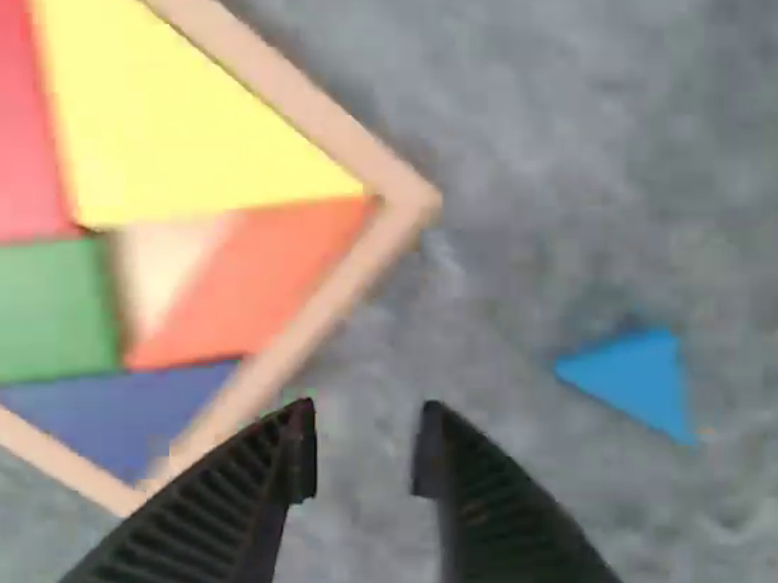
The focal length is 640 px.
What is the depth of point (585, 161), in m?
0.161
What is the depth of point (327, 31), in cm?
15.2
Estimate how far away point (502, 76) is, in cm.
15.5
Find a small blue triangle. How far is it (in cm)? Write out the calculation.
Location: (629, 377)
Opposite edges: (621, 411), (665, 329)
Apparent size = √((665 - 621)² + (411 - 329)²) = 93 px
True size ≈ 2.4 cm
Distance = focal length × true size / apparent size = 640 × 2.4 / 93 = 16.5 cm
